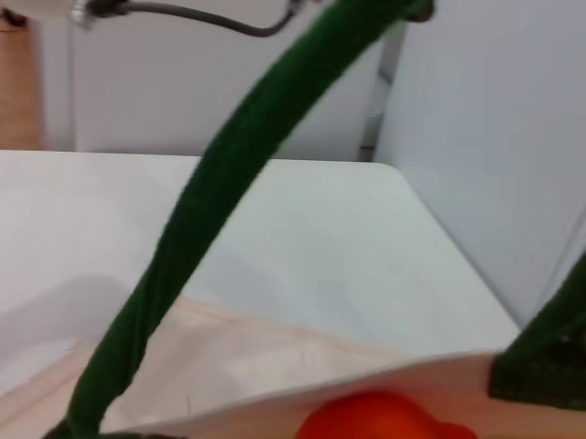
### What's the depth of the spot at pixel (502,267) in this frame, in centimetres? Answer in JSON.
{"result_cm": 53.7}

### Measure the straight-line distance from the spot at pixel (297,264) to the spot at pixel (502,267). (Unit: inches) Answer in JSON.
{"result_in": 7.8}

